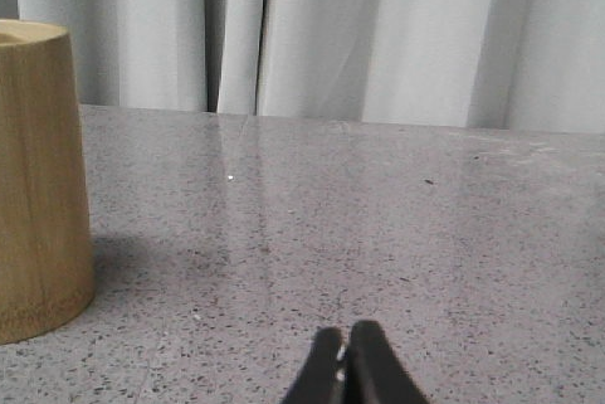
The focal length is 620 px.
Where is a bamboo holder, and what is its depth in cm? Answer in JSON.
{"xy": [9, 180], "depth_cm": 24.4}
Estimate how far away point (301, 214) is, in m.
0.430
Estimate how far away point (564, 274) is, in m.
0.373
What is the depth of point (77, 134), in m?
0.262
